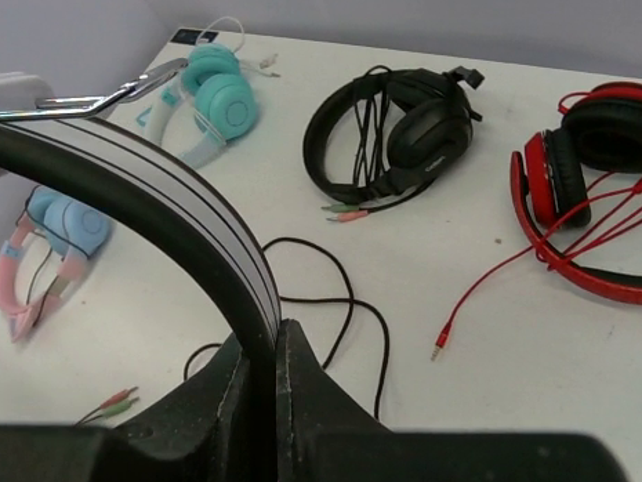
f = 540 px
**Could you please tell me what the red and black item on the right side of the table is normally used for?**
Listening to audio

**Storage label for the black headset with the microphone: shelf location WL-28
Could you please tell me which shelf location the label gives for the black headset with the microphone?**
The label gives shelf location WL-28.

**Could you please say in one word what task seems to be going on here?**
Grasping

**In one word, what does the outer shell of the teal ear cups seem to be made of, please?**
Plastic

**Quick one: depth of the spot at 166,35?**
100.7 cm.

